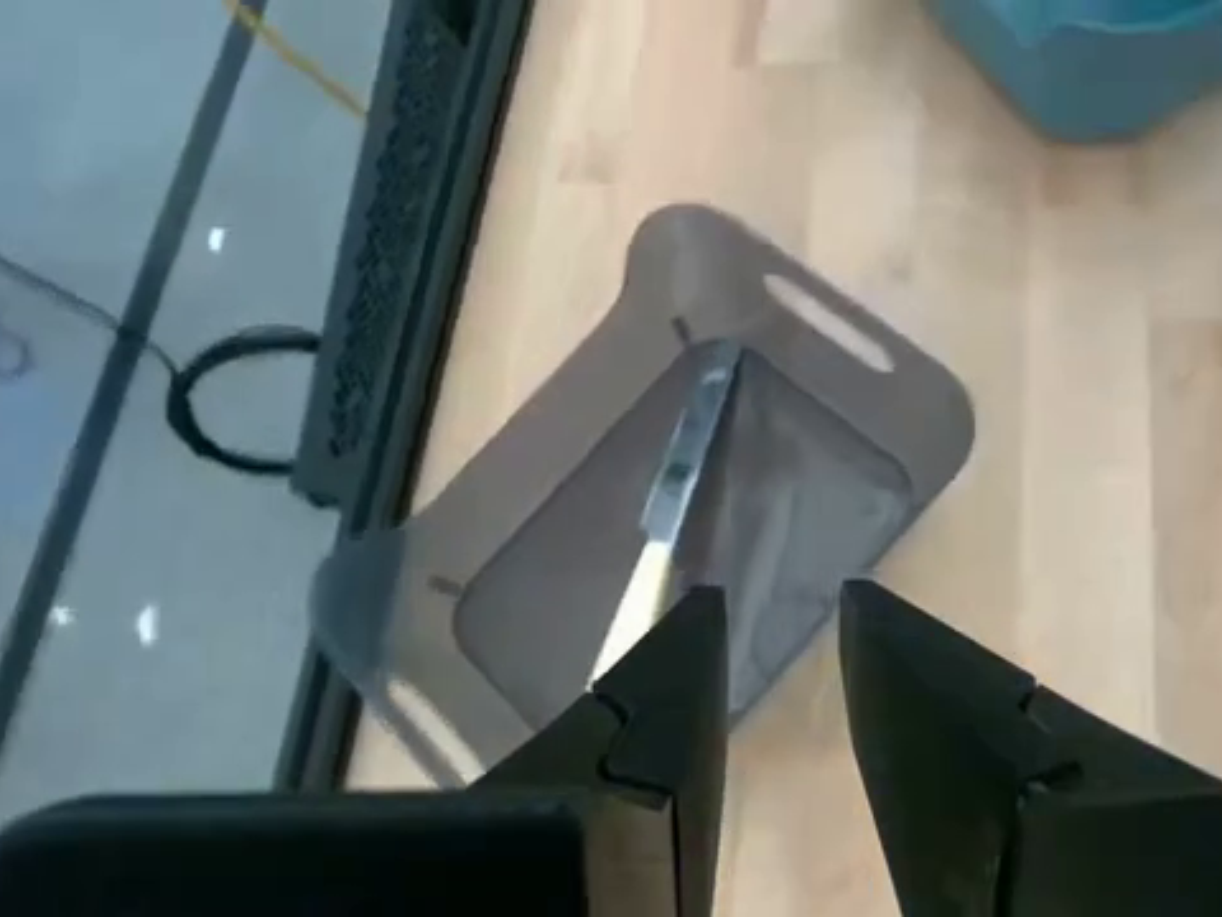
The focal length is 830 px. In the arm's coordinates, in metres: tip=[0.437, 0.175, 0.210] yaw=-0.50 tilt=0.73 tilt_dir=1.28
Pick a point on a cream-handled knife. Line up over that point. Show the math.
Cream-handled knife: at (660, 523)
Going straight down, the gripper lands at: (834, 721)
Error right in the image ~ -0.057 m
Error up in the image ~ 0.069 m
Image right, in the arm's axes = (cos(yaw), sin(yaw)) = (cos(-0.50), sin(-0.50)) = (0.878, -0.479)
Image up, in the arm's axes = (-sin(yaw), cos(yaw)) = (0.479, 0.878)
Move = error right * image right + error up * image up = -0.057 * (0.878, -0.479) + 0.069 * (0.479, 0.878) = (-0.017, 0.088) m
Target = tip + move = (0.437, 0.175) + (-0.017, 0.088) = (0.420, 0.263) m
Distance to move = sqrt((-0.017)**2 + 0.088**2) = 0.090 m
Lined up before moving (within 0.02 m)? 0.090 >= 0.02, so no
